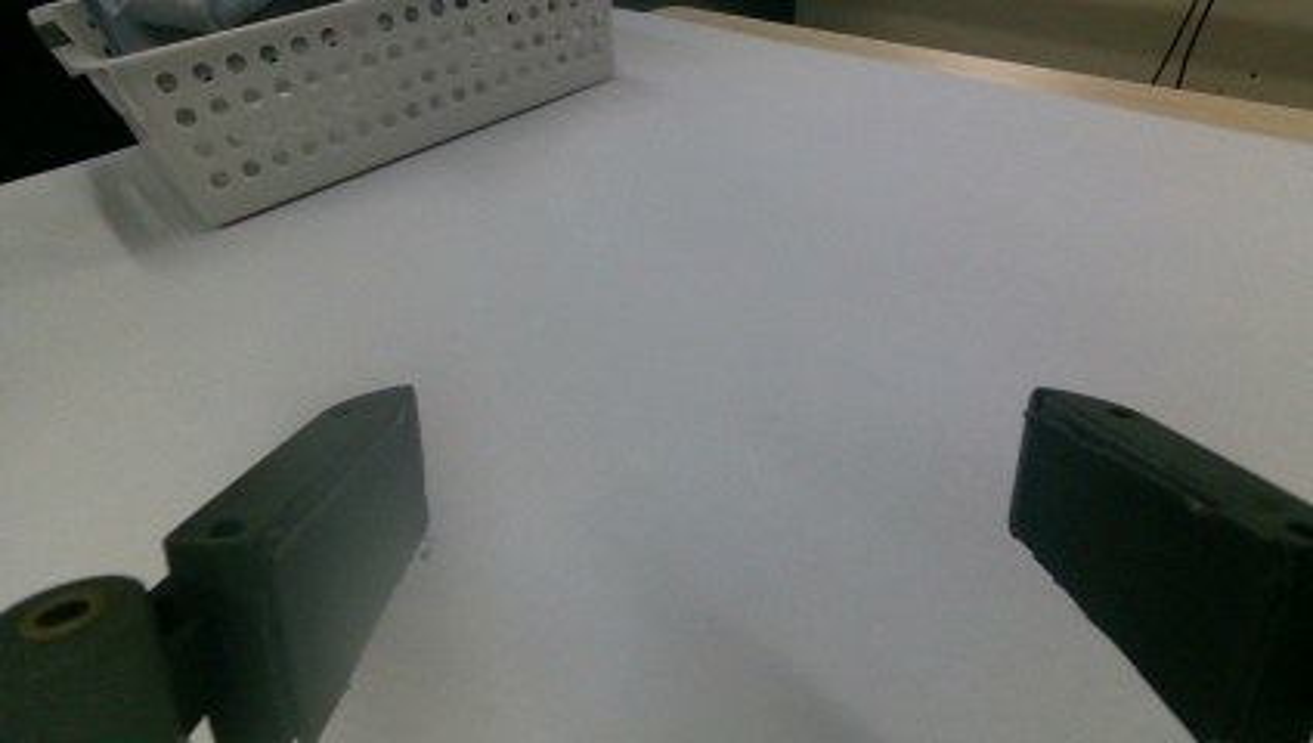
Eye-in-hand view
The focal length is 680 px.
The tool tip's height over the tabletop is 7.1 cm.
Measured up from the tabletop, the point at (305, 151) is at 2.3 cm.
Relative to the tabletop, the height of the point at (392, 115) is 2.6 cm.
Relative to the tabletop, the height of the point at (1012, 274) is 0.0 cm.
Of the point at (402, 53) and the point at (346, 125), the point at (402, 53) is higher.
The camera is 15.1 cm above the tabletop.
